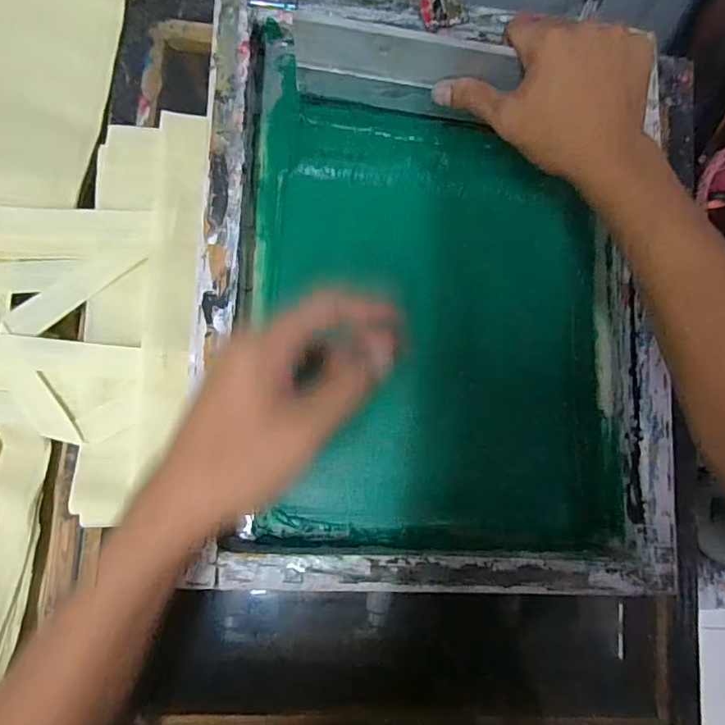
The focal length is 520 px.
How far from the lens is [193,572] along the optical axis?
13.56 inches

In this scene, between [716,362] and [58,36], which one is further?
[58,36]

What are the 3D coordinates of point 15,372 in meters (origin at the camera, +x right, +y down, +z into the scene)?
(-0.249, 0.007, 0.390)

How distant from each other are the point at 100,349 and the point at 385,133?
282 millimetres

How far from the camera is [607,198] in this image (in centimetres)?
30.9

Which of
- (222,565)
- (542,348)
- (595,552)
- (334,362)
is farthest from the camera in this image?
(542,348)

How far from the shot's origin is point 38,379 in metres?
0.391

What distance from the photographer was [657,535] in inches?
14.43

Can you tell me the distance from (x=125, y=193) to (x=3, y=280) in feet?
0.360

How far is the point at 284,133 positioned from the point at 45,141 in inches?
7.56

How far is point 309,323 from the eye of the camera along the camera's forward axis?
0.802 feet

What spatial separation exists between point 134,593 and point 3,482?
248mm

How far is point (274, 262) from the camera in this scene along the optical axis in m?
0.415

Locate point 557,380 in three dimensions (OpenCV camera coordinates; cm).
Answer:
(16.2, 1.5, 41.9)

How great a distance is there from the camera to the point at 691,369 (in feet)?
0.890

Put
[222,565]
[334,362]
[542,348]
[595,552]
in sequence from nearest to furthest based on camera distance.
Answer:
1. [334,362]
2. [222,565]
3. [595,552]
4. [542,348]

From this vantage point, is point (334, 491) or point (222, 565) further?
point (334, 491)

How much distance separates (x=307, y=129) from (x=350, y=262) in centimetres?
11.9

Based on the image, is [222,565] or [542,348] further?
[542,348]

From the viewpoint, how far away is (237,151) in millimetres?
385

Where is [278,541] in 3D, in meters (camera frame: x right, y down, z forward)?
(-0.061, 0.133, 0.387)

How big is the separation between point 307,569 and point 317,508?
0.050 meters

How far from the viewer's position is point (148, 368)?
1.281ft
